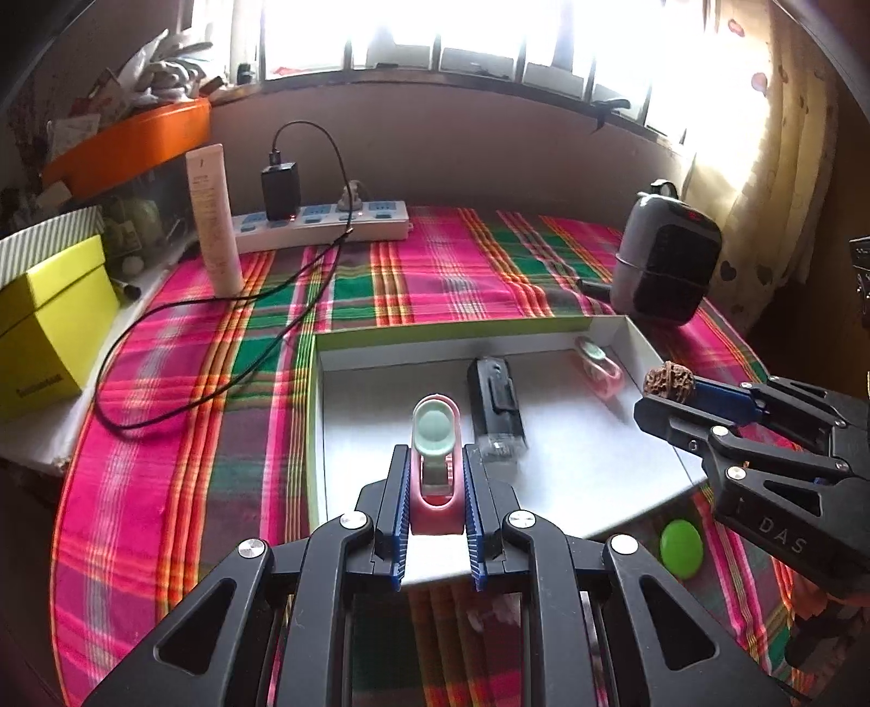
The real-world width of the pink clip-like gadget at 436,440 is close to 0.017 metres.
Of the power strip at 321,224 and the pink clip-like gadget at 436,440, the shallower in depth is the pink clip-like gadget.
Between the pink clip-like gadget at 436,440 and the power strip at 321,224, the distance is 0.322 metres.
